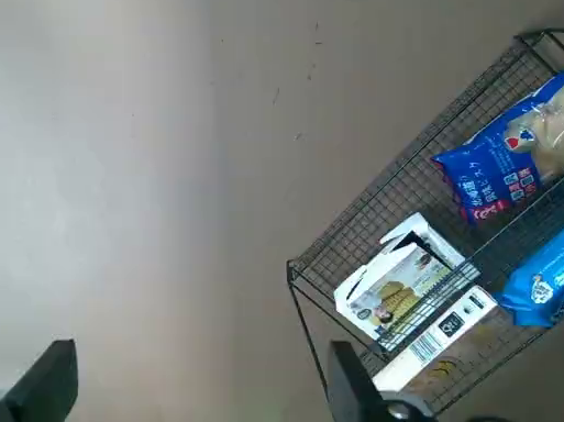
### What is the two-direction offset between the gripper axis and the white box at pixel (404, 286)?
Right by 0.222 metres and down by 0.099 metres

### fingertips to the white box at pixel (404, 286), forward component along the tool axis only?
0.356 metres

